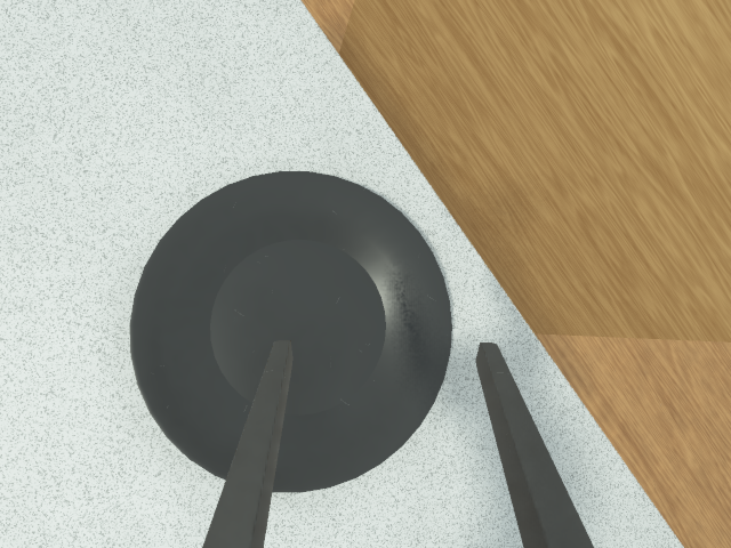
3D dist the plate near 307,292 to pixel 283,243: 42mm
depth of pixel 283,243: 342mm
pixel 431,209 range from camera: 378mm
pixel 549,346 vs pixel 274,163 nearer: pixel 274,163
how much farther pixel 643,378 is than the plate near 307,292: 945mm
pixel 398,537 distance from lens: 343mm
